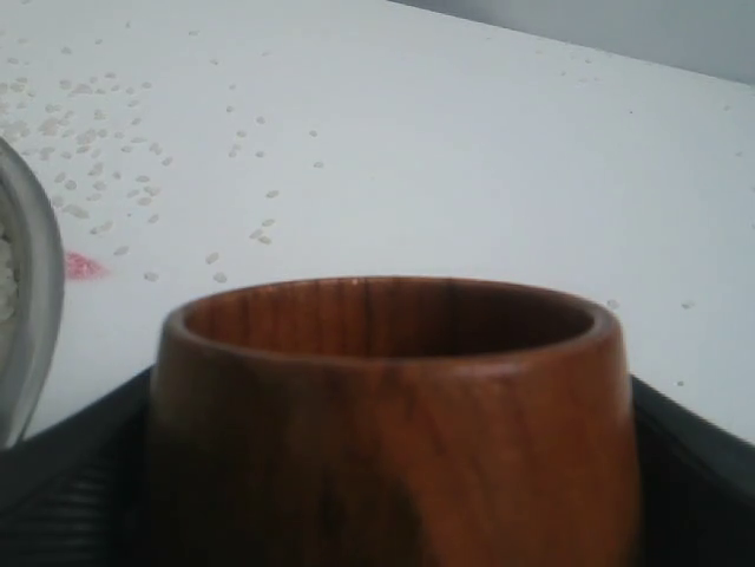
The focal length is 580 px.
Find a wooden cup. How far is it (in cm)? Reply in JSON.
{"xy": [388, 414], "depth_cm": 6.5}
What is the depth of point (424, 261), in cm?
21.6
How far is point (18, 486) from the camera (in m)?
0.07
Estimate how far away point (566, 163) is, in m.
0.28
